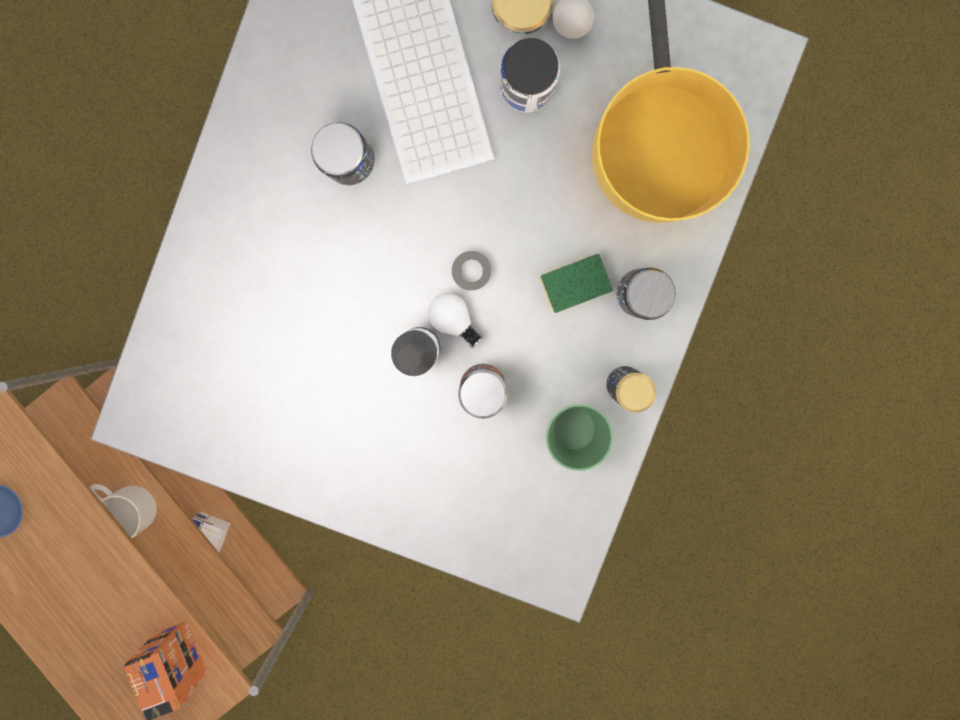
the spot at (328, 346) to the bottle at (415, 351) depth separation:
0.2 m
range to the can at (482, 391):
1.6 m
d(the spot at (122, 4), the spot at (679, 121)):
1.4 m
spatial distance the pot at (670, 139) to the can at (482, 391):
0.5 m
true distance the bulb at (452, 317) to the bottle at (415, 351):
0.2 m
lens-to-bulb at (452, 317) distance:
1.6 m
